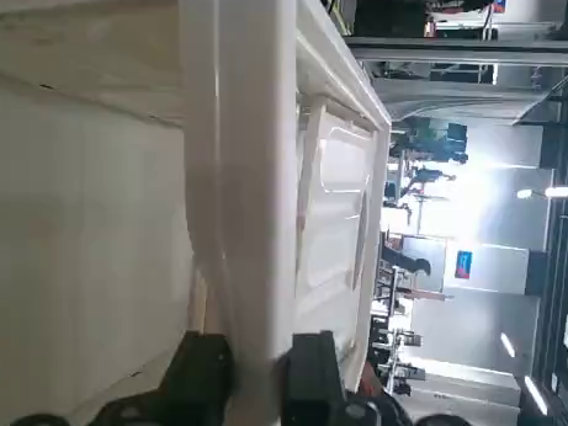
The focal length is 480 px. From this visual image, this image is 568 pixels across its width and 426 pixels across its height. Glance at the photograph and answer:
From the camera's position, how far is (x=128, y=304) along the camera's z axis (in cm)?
44.3

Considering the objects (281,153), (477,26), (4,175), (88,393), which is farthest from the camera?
(477,26)

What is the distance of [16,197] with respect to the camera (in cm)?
31.2

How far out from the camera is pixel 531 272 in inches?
266.92

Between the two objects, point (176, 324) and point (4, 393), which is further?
point (176, 324)

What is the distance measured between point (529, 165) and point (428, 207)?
4.965ft

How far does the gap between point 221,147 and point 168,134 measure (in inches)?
14.77

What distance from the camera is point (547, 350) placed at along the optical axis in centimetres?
679.3

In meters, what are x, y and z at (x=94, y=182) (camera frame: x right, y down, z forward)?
(-0.151, -0.024, 0.380)

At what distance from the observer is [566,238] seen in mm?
6517

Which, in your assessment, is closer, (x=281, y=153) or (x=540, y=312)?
(x=281, y=153)

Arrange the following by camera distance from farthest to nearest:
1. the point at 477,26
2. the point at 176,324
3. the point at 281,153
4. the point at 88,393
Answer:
the point at 477,26
the point at 176,324
the point at 88,393
the point at 281,153

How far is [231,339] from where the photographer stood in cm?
13.1

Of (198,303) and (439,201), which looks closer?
(198,303)

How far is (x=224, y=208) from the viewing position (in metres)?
0.123

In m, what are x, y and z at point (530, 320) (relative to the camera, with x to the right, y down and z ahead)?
(3.575, 1.565, 6.855)

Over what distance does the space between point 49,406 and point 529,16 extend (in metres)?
7.444

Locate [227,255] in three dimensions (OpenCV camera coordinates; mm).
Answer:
(-15, 11, 126)

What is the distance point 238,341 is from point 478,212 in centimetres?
733.2

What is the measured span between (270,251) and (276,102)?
38mm

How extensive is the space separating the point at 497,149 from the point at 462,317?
2.534 meters

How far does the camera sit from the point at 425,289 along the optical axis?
7214mm

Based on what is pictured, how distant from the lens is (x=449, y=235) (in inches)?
276.34
